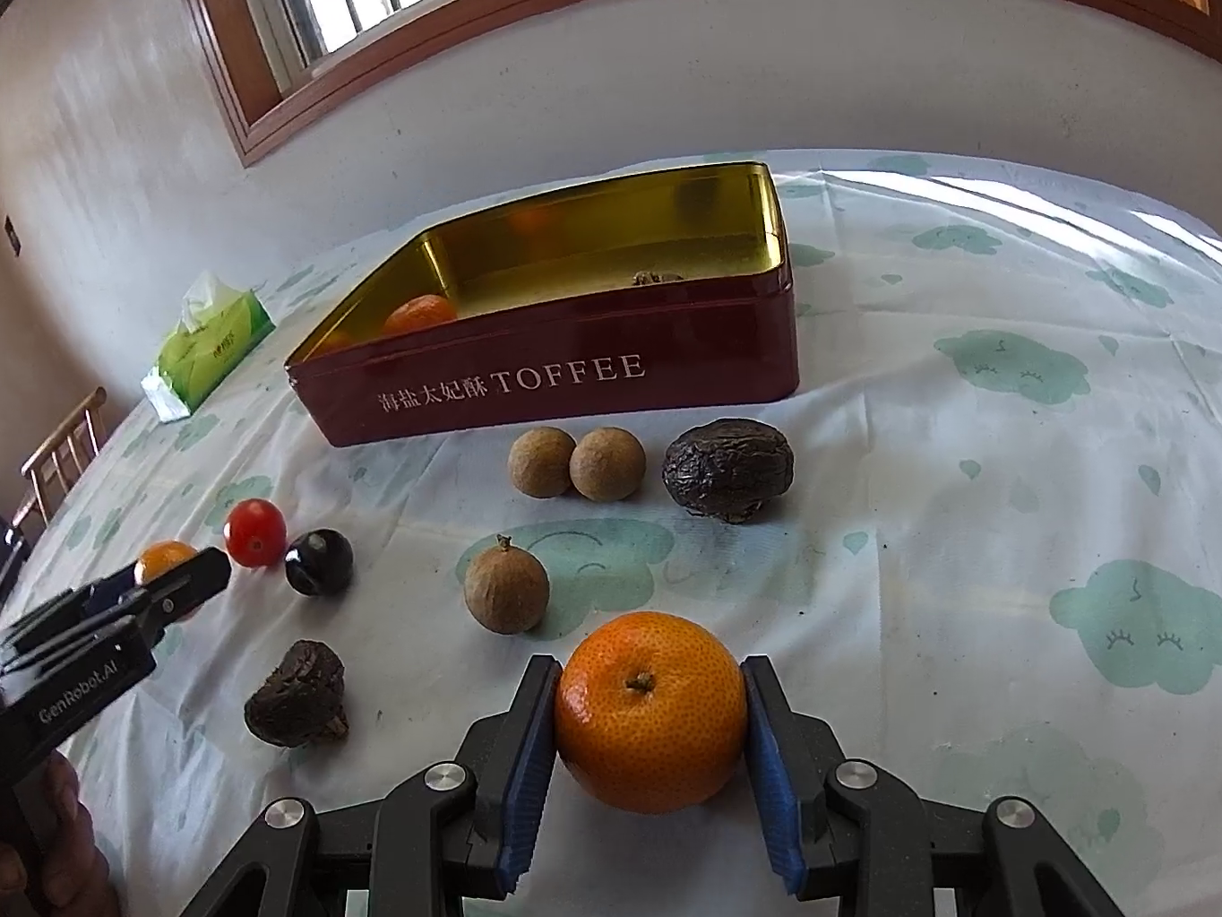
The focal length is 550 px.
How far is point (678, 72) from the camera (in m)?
0.472
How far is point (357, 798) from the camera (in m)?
0.128
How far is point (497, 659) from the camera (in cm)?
15.1
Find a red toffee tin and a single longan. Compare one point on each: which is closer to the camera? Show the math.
Red toffee tin: at (563, 388), depth ≈ 20.5 cm
Single longan: at (507, 590), depth ≈ 14.2 cm
Compare the depths: 14.2 < 20.5
Answer: single longan
